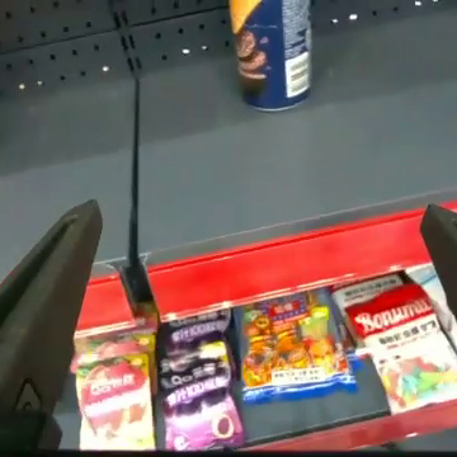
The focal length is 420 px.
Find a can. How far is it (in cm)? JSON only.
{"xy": [268, 20], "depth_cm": 32.4}
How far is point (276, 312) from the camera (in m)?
0.663
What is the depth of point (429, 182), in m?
0.281
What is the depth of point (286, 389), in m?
0.591
